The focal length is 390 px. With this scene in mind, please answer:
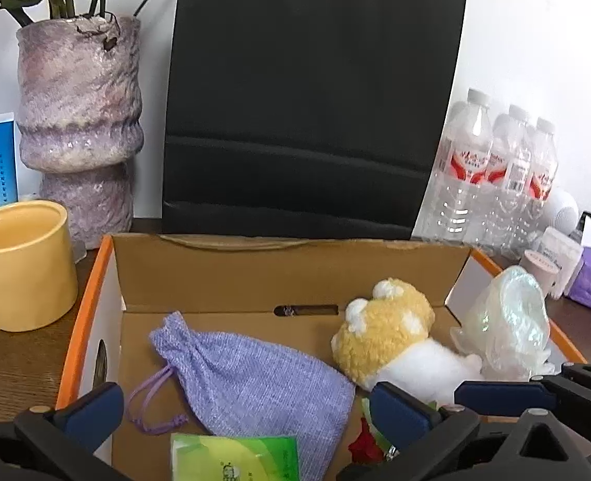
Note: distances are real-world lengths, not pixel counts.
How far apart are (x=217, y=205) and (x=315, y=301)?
0.417 ft

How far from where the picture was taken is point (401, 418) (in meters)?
0.113

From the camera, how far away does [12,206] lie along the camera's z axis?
10.93 inches

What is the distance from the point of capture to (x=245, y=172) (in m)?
0.348

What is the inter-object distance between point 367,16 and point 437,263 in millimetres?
232

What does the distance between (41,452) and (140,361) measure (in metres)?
0.198

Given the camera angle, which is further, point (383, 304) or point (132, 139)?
point (132, 139)

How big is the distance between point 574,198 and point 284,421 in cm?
67.5

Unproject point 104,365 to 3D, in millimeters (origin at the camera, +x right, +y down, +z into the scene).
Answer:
(-110, 71, 196)

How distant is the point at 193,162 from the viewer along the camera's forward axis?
0.337 m

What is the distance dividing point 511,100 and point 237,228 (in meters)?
0.443

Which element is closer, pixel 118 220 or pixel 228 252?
pixel 228 252

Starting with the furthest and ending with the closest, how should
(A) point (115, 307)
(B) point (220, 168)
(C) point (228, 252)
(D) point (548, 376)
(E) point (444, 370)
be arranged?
(B) point (220, 168) → (C) point (228, 252) → (A) point (115, 307) → (E) point (444, 370) → (D) point (548, 376)

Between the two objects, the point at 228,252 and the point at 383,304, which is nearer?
the point at 383,304

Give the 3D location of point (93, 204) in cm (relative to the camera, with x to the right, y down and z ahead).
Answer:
(-20.1, -4.2, 35.3)

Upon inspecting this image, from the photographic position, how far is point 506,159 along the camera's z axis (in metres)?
0.476

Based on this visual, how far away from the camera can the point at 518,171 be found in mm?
481

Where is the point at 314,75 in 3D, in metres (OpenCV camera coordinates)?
(0.019, -0.144, 0.317)

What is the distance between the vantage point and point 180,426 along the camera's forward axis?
20.6cm

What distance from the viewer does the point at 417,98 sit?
1.090ft

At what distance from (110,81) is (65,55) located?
0.050 metres

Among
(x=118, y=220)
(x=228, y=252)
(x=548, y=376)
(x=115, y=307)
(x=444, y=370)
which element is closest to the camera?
(x=548, y=376)

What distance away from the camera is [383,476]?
6.3 cm
